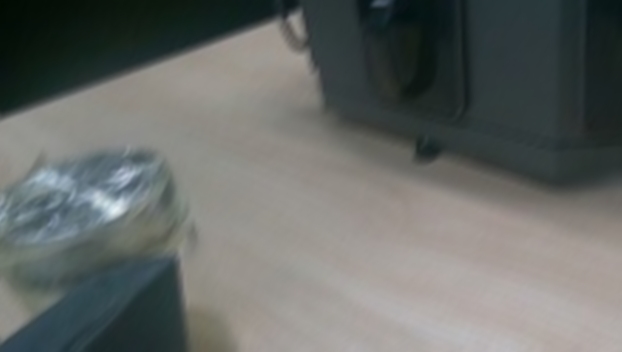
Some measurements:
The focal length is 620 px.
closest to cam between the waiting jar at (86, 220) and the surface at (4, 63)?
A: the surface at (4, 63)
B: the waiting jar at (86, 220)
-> B
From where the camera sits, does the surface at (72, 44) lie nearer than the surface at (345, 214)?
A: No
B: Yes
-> A
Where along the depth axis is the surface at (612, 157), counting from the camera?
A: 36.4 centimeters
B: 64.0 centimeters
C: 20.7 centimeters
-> A
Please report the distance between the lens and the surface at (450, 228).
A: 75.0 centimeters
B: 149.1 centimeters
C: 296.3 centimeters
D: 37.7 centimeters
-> D
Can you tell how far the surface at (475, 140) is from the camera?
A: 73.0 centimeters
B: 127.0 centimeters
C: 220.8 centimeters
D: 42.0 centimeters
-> D
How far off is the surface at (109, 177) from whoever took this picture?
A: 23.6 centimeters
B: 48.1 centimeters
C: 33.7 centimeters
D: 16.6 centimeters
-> A
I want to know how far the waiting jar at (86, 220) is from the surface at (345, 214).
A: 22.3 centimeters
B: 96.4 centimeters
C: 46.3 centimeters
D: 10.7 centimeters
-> A
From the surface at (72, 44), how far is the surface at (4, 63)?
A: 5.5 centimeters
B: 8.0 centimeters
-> B
